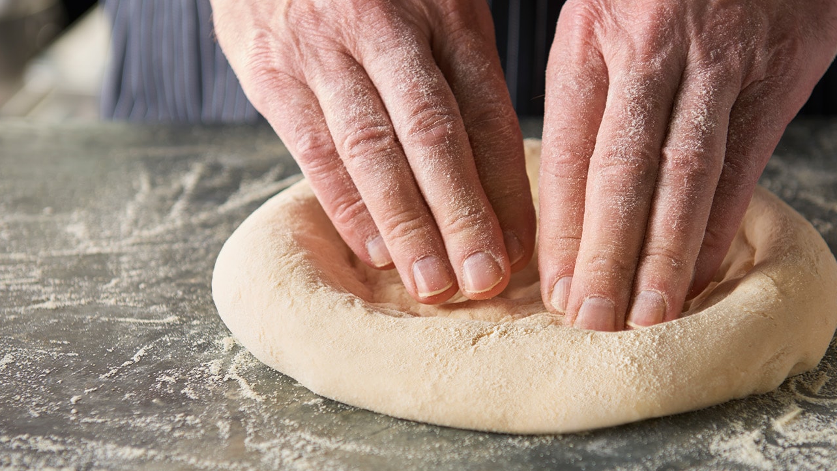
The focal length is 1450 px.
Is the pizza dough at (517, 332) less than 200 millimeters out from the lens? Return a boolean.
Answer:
False
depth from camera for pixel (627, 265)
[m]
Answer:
About 0.476 meters.
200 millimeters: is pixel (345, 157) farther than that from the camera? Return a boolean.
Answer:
True
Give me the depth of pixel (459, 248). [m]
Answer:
That's 0.493 meters.
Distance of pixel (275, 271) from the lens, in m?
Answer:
Roughly 0.507 meters from the viewpoint.
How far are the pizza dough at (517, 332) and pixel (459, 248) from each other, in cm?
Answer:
It's about 3.9 centimeters.
